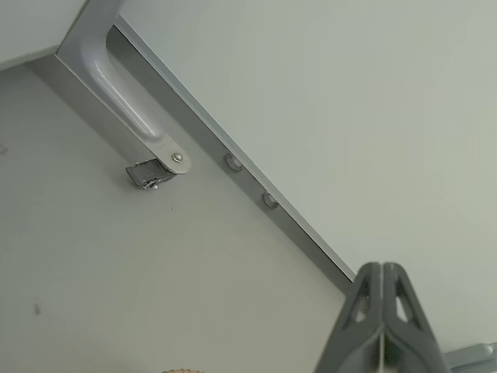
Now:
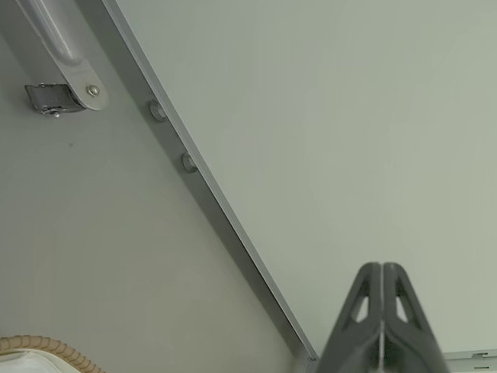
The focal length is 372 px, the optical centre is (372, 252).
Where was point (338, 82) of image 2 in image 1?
[381, 80]
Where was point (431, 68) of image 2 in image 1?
[468, 34]
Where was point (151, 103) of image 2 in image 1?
[226, 156]
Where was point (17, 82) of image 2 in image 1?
[119, 167]
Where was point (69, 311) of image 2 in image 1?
[202, 349]
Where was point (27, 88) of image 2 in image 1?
[127, 170]
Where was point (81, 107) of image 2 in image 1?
[171, 174]
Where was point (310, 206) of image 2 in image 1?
[384, 207]
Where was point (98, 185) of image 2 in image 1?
[200, 237]
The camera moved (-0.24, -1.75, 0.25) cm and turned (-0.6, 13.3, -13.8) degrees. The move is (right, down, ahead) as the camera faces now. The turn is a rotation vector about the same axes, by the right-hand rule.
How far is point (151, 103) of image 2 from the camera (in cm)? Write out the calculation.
In image 1: (226, 156)
Lens distortion: too large to triangulate
Estimated depth ≈ 64.9 cm
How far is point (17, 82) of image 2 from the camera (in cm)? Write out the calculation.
In image 1: (119, 167)
Lens distortion: too large to triangulate
Estimated depth ≈ 44.2 cm
